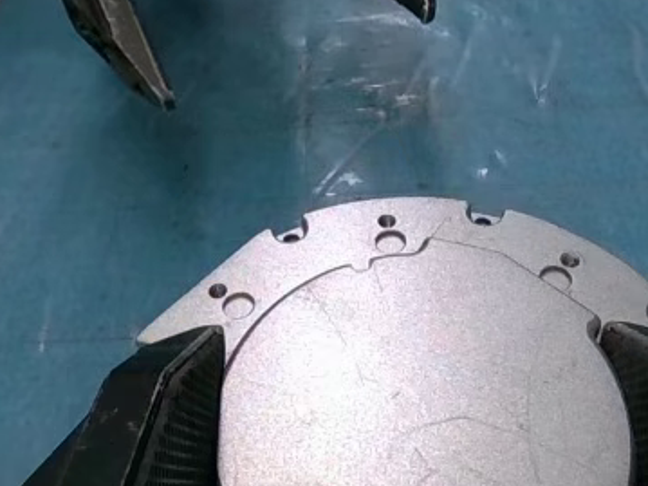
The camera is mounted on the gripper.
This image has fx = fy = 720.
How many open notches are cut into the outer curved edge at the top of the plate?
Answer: Two
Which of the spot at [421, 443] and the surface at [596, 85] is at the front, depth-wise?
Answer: the spot at [421, 443]
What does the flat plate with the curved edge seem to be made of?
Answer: It seems to be made of metal.
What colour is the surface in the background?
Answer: Blue, slightly teal
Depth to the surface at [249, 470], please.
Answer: 8.5 cm
